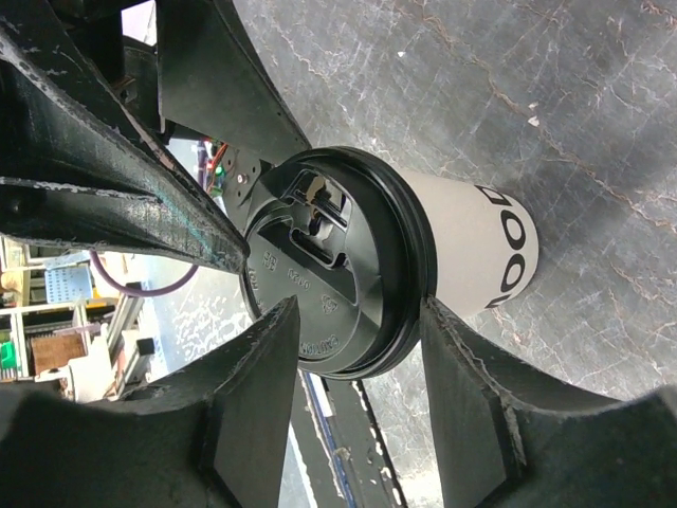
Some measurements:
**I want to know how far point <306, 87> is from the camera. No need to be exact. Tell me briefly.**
About 384 millimetres from the camera.

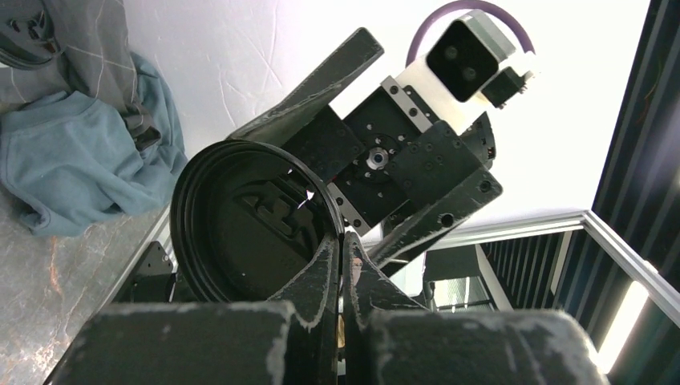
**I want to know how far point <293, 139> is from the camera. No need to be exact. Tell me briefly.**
About 243 millimetres from the camera.

